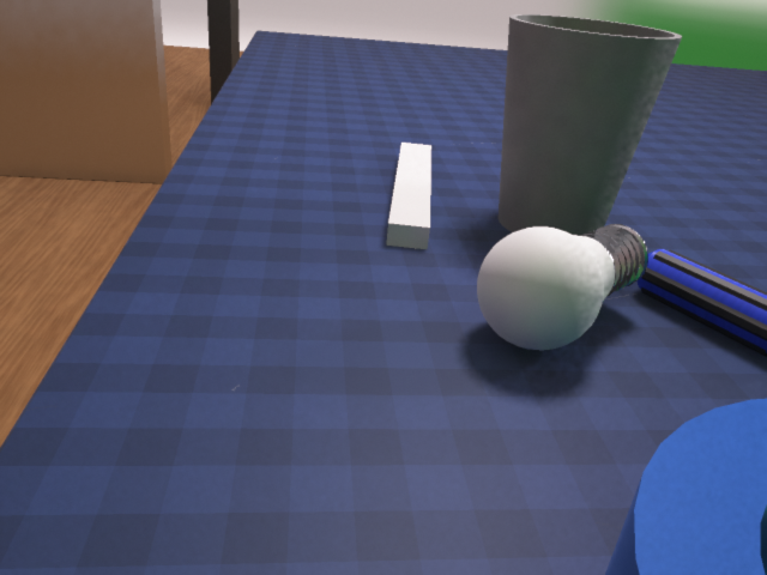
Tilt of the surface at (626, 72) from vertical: 7 degrees
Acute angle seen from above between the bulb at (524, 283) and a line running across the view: 41 degrees
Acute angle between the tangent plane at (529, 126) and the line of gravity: 7 degrees
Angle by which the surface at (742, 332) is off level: 67 degrees
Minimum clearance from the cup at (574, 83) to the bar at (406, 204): 1.4 inches
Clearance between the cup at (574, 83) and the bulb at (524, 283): 1.7 inches
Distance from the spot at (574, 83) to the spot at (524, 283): 4.5 inches
